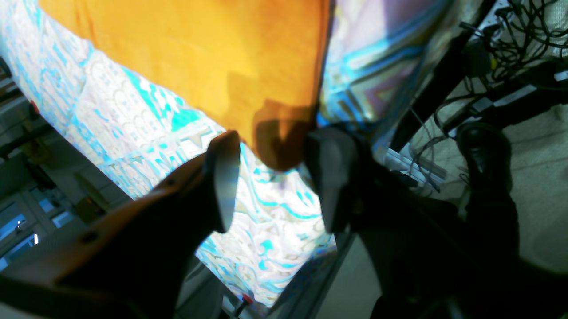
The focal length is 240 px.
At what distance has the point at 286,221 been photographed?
17.7cm

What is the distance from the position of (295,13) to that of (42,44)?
1.264ft

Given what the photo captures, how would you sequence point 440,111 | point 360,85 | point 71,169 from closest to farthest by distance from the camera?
point 360,85, point 440,111, point 71,169

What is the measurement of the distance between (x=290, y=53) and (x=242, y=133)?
0.064m

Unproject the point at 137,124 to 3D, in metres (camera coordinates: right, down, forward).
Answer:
(-0.159, -0.040, 0.253)

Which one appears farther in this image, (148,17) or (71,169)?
(71,169)

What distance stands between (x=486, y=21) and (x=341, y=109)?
67.9cm

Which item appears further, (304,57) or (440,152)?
(440,152)

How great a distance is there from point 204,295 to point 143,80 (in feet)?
7.290

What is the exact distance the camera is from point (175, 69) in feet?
0.500

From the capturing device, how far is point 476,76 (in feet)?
1.989

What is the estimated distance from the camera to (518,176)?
0.754 m

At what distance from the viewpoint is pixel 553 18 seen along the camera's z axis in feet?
1.660

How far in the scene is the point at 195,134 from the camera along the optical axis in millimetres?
192

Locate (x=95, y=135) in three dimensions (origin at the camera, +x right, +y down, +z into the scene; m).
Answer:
(-0.318, -0.044, 0.394)

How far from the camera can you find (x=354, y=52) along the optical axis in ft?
0.278

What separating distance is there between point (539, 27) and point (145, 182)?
860 millimetres

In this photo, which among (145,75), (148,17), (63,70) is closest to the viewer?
(148,17)

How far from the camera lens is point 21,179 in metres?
2.276

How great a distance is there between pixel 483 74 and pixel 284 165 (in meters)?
0.708

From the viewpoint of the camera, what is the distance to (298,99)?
109 mm

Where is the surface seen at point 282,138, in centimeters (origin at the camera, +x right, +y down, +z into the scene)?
(-0.3, -1.3, 13.0)

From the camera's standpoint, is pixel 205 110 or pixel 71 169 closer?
pixel 205 110
